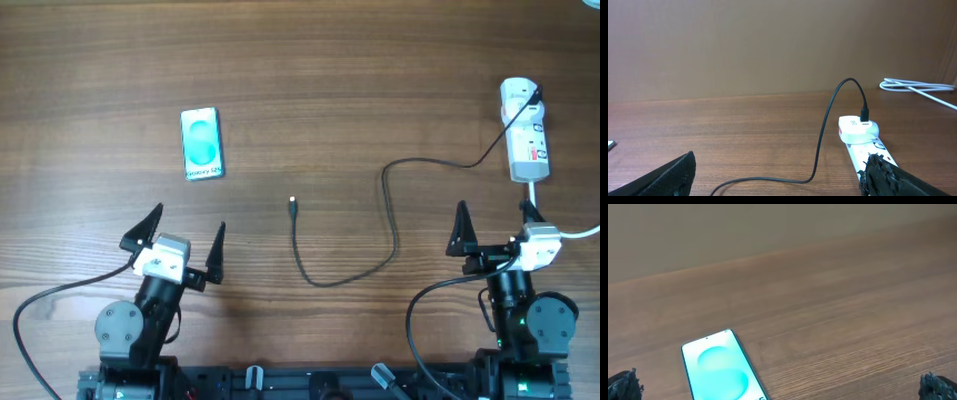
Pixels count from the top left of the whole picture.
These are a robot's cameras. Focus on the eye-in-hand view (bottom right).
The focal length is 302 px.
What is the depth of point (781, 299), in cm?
48.0
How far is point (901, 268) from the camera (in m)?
0.54
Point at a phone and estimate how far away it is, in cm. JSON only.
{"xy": [724, 384], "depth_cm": 32.0}
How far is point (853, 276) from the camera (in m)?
0.53
